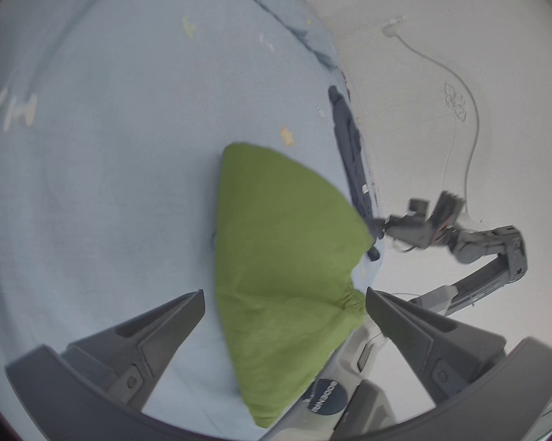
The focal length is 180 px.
Prompt: Give the depth of the spot at pixel (393, 78) relative to the camera.
(1) 1219 millimetres (2) 655 millimetres
Response: (2) 655 millimetres

Prompt: Estimate how far from the lens the spot at pixel (363, 90) is.
(1) 784 millimetres (2) 1227 millimetres
Response: (1) 784 millimetres

Prompt: Judging from the image, how far is the spot at pixel (185, 115) from the spot at pixel (363, 90)?
(1) 1087 millimetres (2) 592 millimetres
Response: (1) 1087 millimetres

Prompt: Find the real distance, not the image one, between the spot at pixel (351, 139) and the spot at pixel (393, 78).
(1) 613 millimetres (2) 323 millimetres (3) 2206 millimetres (4) 1163 millimetres
Response: (1) 613 millimetres

Prompt: What distance separates the spot at pixel (351, 139) from the camera?
(1) 296 millimetres (2) 571 millimetres
Response: (2) 571 millimetres

